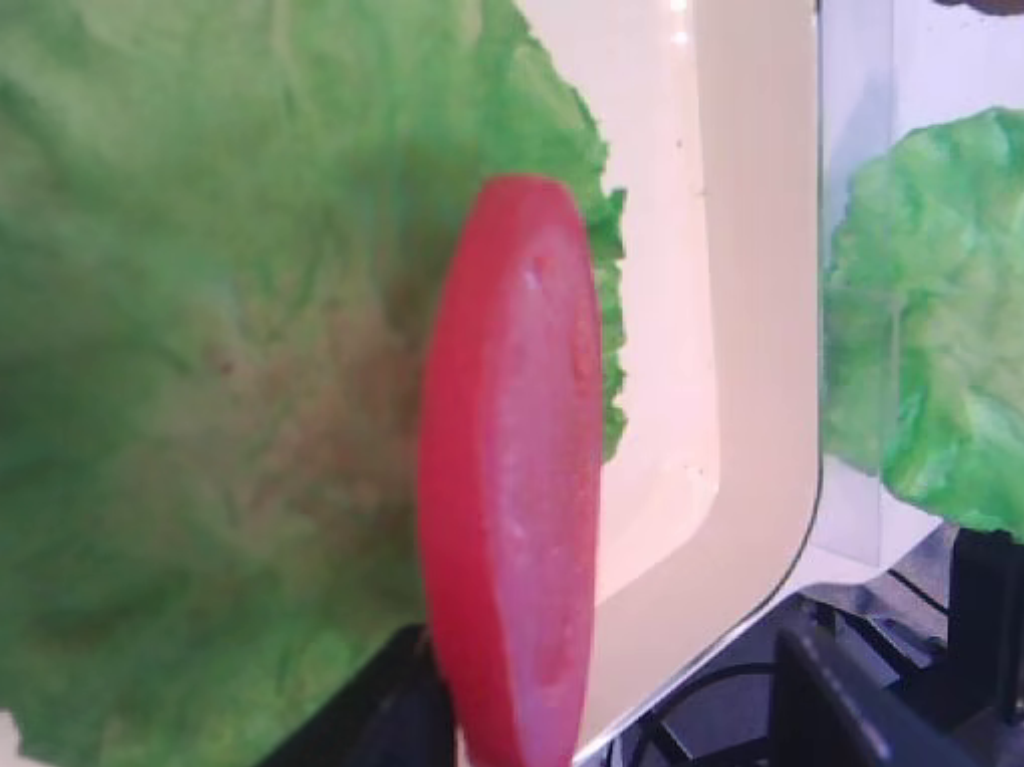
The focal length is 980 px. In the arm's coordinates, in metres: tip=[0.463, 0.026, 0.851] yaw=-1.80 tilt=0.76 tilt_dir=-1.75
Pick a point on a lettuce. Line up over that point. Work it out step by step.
Lettuce: pixel (187, 362)
Where the gripper would land: (560, 633)
Error right in the image: about -0.027 m
Error up in the image: about 0.034 m
Image right, in the arm's axes = (cos(yaw), sin(yaw)) = (cos(-1.80), sin(-1.80)) = (-0.227, -0.974)
Image up, in the arm's axes = (-sin(yaw), cos(yaw)) = (0.974, -0.227)
Move = error right * image right + error up * image up = -0.027 * (-0.227, -0.974) + 0.034 * (0.974, -0.227) = (0.039, 0.019) m
New position = tip + move = (0.463, 0.026) + (0.039, 0.019) = (0.502, 0.045) m
Distance to move = sqrt(0.039^2 + 0.019^2) = 0.043 m
Already lined up (within 0.02 m)? 0.043 >= 0.02, so no
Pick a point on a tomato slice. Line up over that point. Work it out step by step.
Tomato slice: pixel (510, 472)
Where the gripper would land: (560, 633)
Error right in the image: about -0.013 m
Error up in the image: about 0.029 m
Image right, in the arm's axes = (cos(yaw), sin(yaw)) = (cos(-1.80), sin(-1.80)) = (-0.227, -0.974)
Image up, in the arm's axes = (-sin(yaw), cos(yaw)) = (0.974, -0.227)
Move = error right * image right + error up * image up = -0.013 * (-0.227, -0.974) + 0.029 * (0.974, -0.227) = (0.031, 0.006) m
New position = tip + move = (0.463, 0.026) + (0.031, 0.006) = (0.494, 0.032) m
Distance to move = sqrt(0.031^2 + 0.006^2) = 0.032 m
Already lined up (within 0.02 m)? 0.032 >= 0.02, so no
